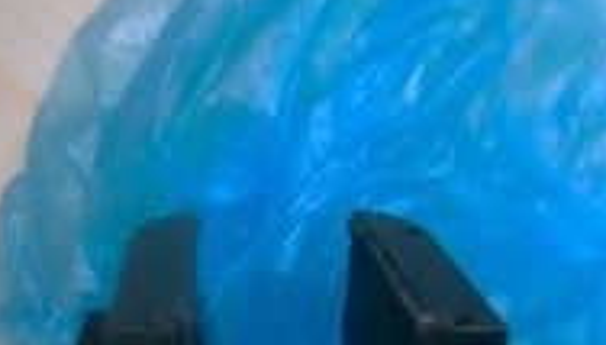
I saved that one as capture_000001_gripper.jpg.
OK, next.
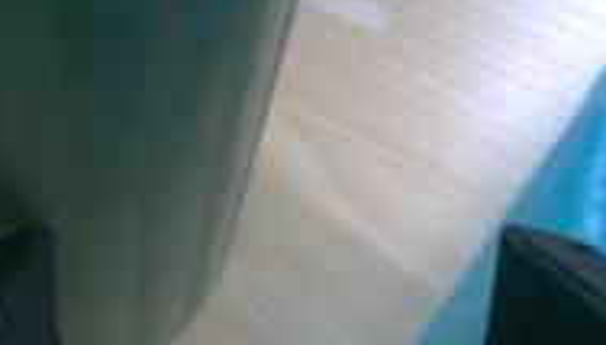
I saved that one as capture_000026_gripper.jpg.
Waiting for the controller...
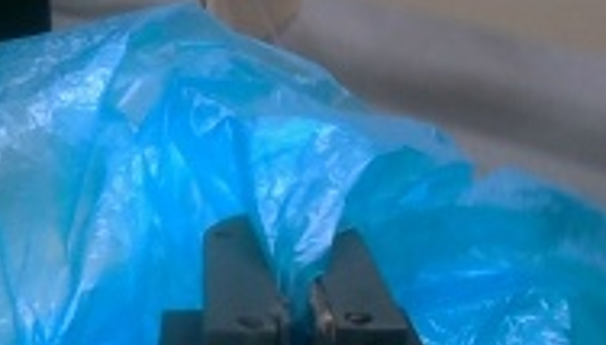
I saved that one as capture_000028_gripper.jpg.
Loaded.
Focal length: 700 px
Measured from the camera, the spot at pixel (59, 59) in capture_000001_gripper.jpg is 16.1 cm away.
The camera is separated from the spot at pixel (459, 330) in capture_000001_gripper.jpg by 7.1 cm.
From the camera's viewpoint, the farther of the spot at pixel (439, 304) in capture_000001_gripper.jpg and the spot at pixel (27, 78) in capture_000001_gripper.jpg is the spot at pixel (27, 78) in capture_000001_gripper.jpg.
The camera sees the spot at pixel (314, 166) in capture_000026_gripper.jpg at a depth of 22.6 cm.
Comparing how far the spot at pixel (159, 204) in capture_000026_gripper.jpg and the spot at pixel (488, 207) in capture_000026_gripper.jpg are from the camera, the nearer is the spot at pixel (159, 204) in capture_000026_gripper.jpg.
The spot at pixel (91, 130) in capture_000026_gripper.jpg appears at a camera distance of 9.9 cm.
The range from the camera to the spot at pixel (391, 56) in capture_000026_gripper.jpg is 26.6 cm.
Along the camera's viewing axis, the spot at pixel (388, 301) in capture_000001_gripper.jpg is 8.0 cm out.
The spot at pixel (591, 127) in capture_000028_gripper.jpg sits 193.1 cm from the camera.
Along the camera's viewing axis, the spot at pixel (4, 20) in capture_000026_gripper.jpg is 7.8 cm out.
